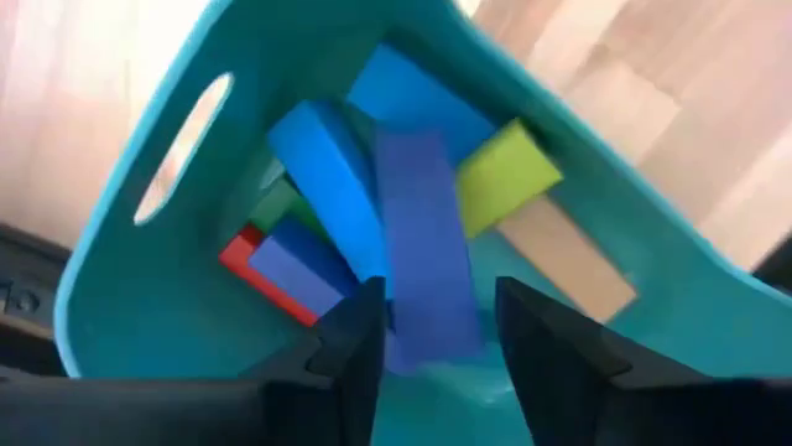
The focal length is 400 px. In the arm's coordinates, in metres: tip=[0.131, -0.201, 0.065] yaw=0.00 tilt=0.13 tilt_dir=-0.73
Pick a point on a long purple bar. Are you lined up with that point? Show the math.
Long purple bar: at (427, 236)
Spot straight below the gripper: (436, 297)
Gap right in the picture ≈ -0.002 m
Gap up in the picture ≈ 0.016 m
Picture right, in the arm's axes = (cos(yaw), sin(yaw)) = (cos(0.00), sin(0.00)) = (1.000, 0.000)
Picture up, in the arm's axes = (-sin(yaw), cos(yaw)) = (0.000, 1.000)
Move = gap right × picture right + gap up × picture up = -0.002 × (1.000, 0.000) + 0.016 × (0.000, 1.000) = (-0.002, 0.016) m
Goal = tip + move = (0.131, -0.201) + (-0.002, 0.016) = (0.129, -0.185) m
Distance to move = √((-0.002)² + 0.016²) = 0.016 m
Lined up (within 0.02 m)? 0.016 < 0.02, so yes
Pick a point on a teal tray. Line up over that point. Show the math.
Teal tray: at (137, 285)
Spot straight below the gripper: (436, 297)
Gap right in the picture ≈ -0.089 m
Gap up in the picture ≈ -0.003 m
Picture right, in the arm's axes = (cos(yaw), sin(yaw)) = (cos(0.00), sin(0.00)) = (1.000, 0.000)
Picture up, in the arm's axes = (-sin(yaw), cos(yaw)) = (0.000, 1.000)
Move = gap right × picture right + gap up × picture up = -0.089 × (1.000, 0.000) + (-0.003) × (0.000, 1.000) = (-0.089, -0.003) m
Goal = tip + move = (0.131, -0.201) + (-0.089, -0.003) = (0.042, -0.204) m
Distance to move = √((-0.089)² + (-0.003)²) = 0.089 m
Lined up before moving (within 0.02 m)? 0.089 ≥ 0.02, so no
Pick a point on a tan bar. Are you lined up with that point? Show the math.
Tan bar: at (572, 263)
Spot straight below the gripper: (436, 297)
Gap right in the picture ≈ 0.076 m
Gap up in the picture ≈ -0.030 m (measured parallel to the ground, though from here the point appears above the landing spot)
Picture right, in the arm's axes = (cos(yaw), sin(yaw)) = (cos(0.00), sin(0.00)) = (1.000, 0.000)
Picture up, in the arm's axes = (-sin(yaw), cos(yaw)) = (0.000, 1.000)
Move = gap right × picture right + gap up × picture up = 0.076 × (1.000, 0.000) + (-0.030) × (0.000, 1.000) = (0.076, -0.030) m
Goal = tip + move = (0.131, -0.201) + (0.076, -0.030) = (0.207, -0.231) m
Distance to move = √(0.076² + (-0.030)²) = 0.082 m
Lined up (within 0.02 m)? 0.082 ≥ 0.02, so no
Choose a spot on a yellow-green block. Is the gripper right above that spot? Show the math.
Yellow-green block: at (507, 176)
Spot straight below the gripper: (436, 297)
Gap right in the picture ≈ 0.028 m
Gap up in the picture ≈ 0.024 m
Picture right, in the arm's axes = (cos(yaw), sin(yaw)) = (cos(0.00), sin(0.00)) = (1.000, 0.000)
Picture up, in the arm's axes = (-sin(yaw), cos(yaw)) = (0.000, 1.000)
Move = gap right × picture right + gap up × picture up = 0.028 × (1.000, 0.000) + 0.024 × (0.000, 1.000) = (0.028, 0.024) m
Goal = tip + move = (0.131, -0.201) + (0.028, 0.024) = (0.159, -0.177) m
Distance to move = √(0.028² + 0.024²) = 0.037 m
Lined up (within 0.02 m)? 0.037 ≥ 0.02, so no
